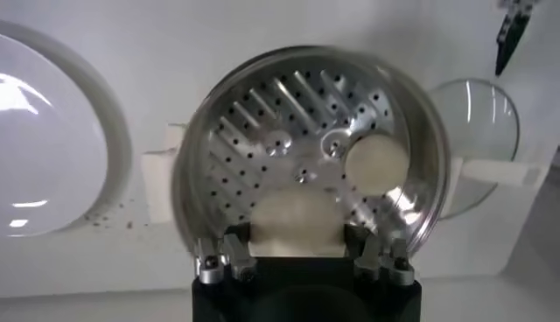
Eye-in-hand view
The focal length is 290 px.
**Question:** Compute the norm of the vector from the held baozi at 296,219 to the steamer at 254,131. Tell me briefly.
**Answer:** Around 17.3 cm, point to point.

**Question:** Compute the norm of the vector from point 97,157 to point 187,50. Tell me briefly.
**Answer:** Around 21.7 cm, point to point.

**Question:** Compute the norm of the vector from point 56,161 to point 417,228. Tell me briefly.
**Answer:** Around 54.2 cm, point to point.

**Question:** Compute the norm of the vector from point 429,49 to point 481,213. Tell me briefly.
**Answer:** Around 39.5 cm, point to point.

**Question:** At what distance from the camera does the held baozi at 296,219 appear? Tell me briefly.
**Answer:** Close to 19.6 cm.

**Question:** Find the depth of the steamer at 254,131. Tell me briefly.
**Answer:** 34.6 cm from the camera.

